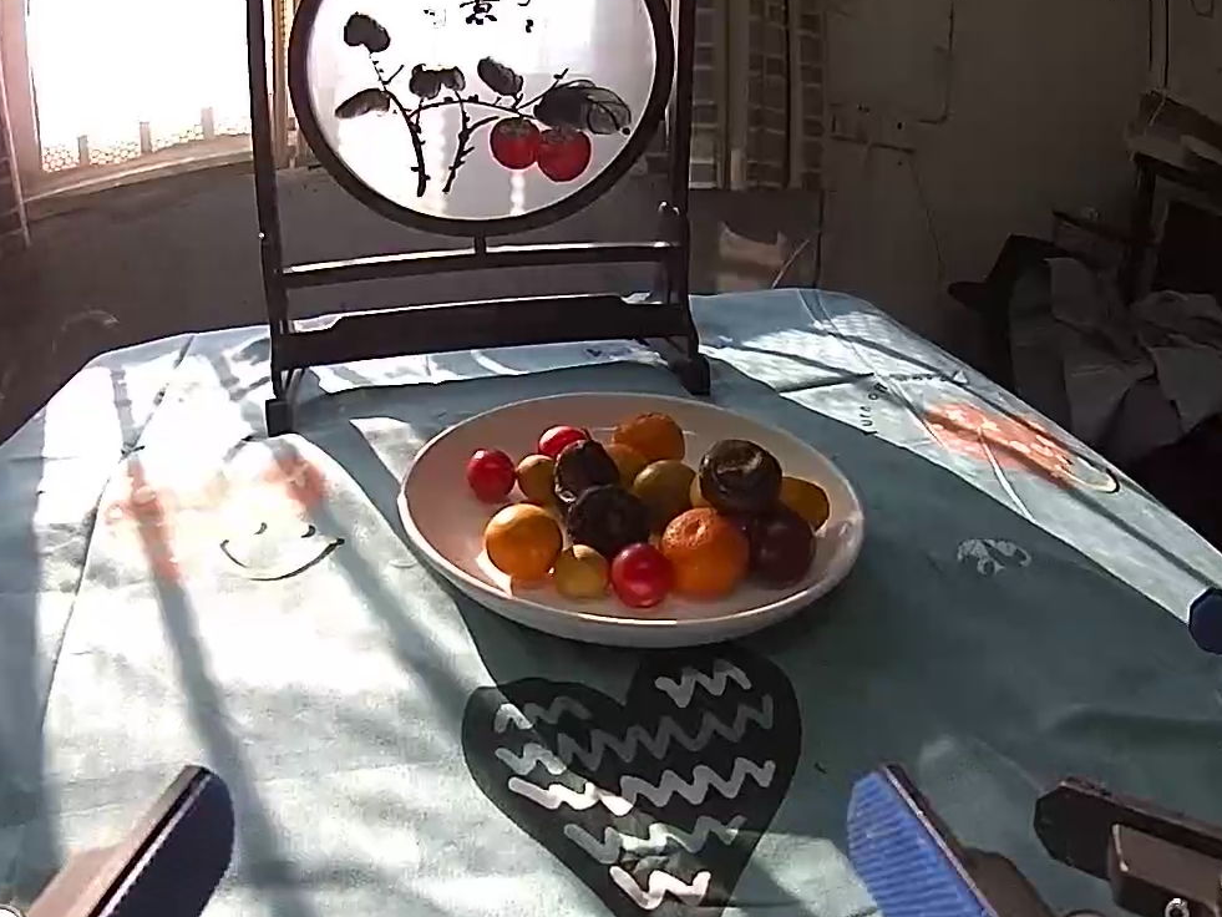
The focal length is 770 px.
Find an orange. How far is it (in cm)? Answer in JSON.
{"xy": [708, 552], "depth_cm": 36.3}
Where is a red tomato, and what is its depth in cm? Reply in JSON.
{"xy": [638, 574], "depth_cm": 35.8}
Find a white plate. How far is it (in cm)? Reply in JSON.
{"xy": [445, 518], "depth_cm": 42.6}
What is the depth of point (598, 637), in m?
0.328
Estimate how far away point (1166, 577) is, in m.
0.377
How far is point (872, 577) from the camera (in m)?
0.393
